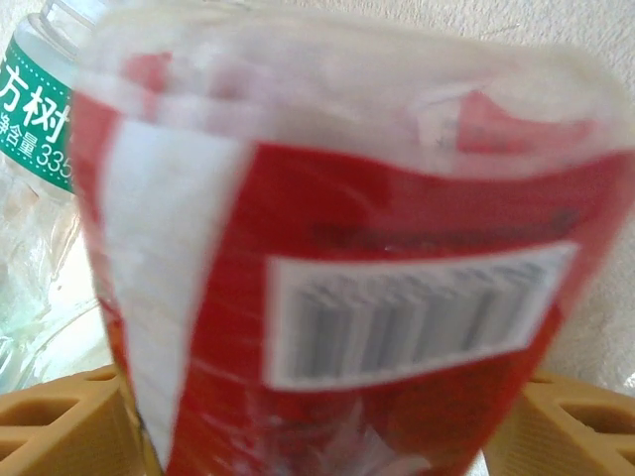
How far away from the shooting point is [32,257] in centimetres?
15.0

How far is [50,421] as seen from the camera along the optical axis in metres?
0.073

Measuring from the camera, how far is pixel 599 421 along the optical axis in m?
0.071

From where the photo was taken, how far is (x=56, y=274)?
145mm

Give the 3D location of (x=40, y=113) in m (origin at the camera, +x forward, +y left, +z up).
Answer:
(0.070, 0.050, 0.022)

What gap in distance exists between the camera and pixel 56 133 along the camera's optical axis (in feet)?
0.234

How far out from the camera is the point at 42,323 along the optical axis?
15.4cm

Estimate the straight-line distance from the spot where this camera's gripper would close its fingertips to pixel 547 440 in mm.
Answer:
48

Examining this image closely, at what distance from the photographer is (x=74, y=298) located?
5.68 inches

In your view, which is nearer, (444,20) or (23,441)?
(23,441)

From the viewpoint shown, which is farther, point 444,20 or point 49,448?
point 444,20

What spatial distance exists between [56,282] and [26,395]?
8.8 centimetres

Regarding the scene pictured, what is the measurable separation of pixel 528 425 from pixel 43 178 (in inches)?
3.99

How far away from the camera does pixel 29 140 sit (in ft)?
0.236

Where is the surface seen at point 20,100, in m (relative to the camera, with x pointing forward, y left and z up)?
(0.071, 0.054, 0.025)

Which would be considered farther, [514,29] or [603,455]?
[514,29]

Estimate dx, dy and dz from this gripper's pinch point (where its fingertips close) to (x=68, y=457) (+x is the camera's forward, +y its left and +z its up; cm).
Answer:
(-3.3, 3.9, -0.1)

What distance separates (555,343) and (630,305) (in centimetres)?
1.6

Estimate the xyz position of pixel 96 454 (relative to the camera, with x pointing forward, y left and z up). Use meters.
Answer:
(0.068, 0.038, -0.038)

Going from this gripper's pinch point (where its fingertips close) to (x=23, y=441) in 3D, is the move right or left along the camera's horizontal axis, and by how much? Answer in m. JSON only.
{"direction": "left", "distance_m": 0.044}

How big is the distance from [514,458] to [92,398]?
0.263 ft

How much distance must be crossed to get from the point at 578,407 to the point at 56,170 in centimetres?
10.6

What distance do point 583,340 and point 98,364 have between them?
0.510 feet

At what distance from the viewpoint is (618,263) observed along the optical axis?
0.078 metres
